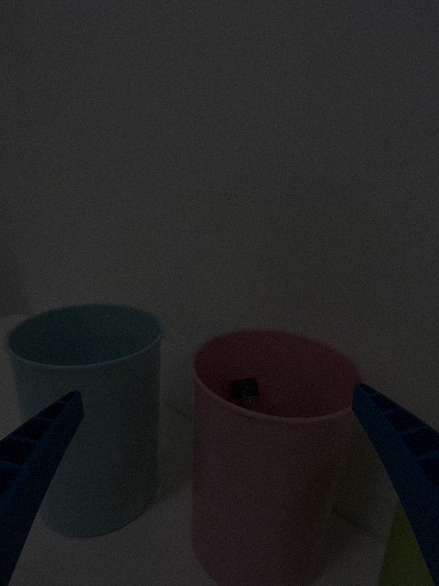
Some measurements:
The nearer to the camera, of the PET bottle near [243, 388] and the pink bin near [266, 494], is the pink bin.
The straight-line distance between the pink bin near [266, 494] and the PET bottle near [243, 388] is 14 cm.
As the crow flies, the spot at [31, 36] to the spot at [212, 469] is 77 cm.
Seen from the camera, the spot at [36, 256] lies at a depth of 83 cm.
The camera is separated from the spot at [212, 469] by 32 cm.
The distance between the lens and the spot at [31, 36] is 64 cm.
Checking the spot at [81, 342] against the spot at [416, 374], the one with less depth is the spot at [416, 374].
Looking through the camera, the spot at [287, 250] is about 41 cm away.
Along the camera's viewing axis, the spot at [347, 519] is 44 cm out.
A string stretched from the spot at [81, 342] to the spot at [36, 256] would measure 47 cm.
